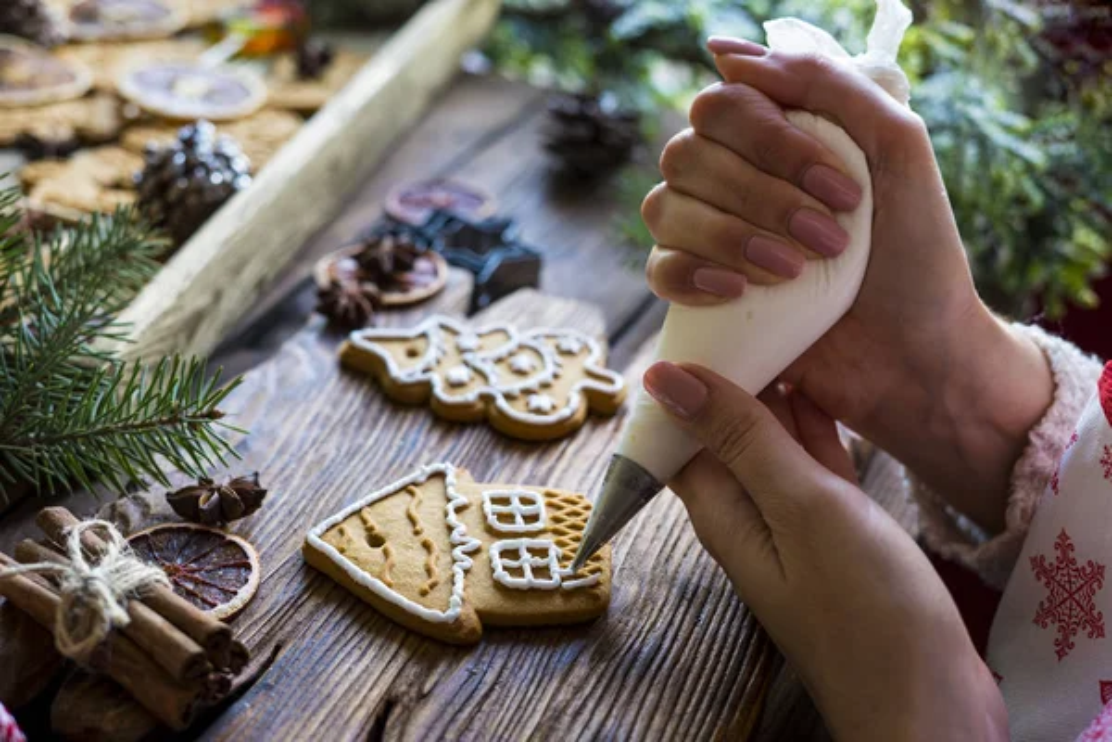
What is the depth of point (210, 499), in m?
0.428
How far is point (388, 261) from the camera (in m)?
0.572
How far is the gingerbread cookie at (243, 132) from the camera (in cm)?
65.5
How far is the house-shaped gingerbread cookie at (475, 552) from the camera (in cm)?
42.6
